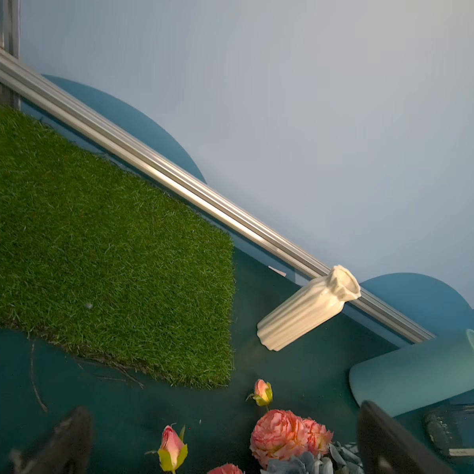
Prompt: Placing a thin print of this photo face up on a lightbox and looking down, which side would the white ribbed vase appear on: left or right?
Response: right

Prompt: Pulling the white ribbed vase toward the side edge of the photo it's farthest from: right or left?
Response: left

